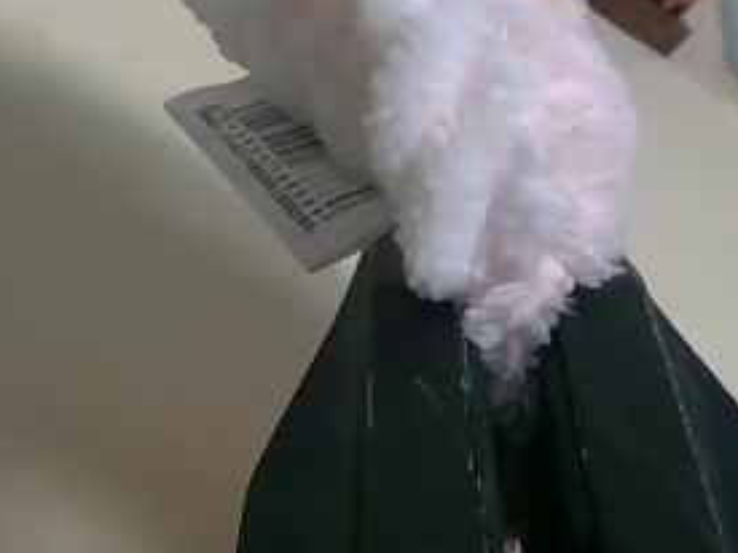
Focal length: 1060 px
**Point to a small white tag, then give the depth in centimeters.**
column 280, row 167, 10.0 cm

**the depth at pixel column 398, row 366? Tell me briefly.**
Close to 6.9 cm.

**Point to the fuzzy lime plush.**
This photo doesn't show any fuzzy lime plush.

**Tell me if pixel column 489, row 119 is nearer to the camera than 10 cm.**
Yep.

